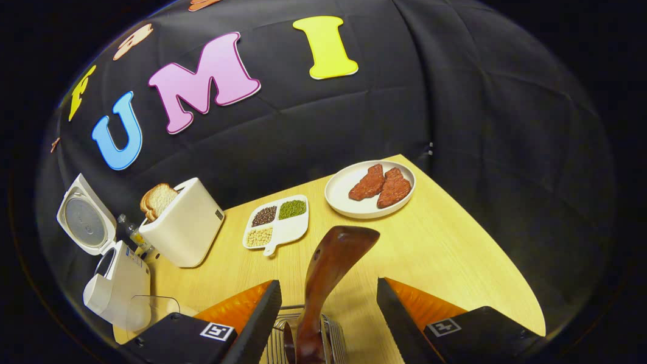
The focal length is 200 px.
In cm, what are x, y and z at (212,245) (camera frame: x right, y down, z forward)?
(-28.3, 17.6, 41.1)

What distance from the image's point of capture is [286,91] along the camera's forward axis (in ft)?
1.745

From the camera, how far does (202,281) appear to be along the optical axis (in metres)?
0.305

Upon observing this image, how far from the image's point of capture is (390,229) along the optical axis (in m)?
0.309

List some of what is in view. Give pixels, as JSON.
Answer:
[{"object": "chopstick holder", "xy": [301, 350]}]

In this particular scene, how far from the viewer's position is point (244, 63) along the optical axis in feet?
1.492

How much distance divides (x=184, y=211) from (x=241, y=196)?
30.3 cm

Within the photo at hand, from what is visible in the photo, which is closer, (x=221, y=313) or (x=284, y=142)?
(x=221, y=313)

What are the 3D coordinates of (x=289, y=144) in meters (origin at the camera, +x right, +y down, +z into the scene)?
(-0.109, -0.138, 0.613)

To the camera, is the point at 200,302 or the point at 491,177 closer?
the point at 200,302

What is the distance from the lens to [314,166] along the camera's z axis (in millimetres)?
668

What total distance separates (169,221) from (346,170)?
0.440 meters

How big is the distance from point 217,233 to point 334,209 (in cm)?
33.0

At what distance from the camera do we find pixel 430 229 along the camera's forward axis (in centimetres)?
27.8

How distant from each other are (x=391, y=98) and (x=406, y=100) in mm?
69

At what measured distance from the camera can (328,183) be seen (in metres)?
0.452

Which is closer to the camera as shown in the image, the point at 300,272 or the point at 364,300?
the point at 364,300

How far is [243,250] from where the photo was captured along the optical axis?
366mm
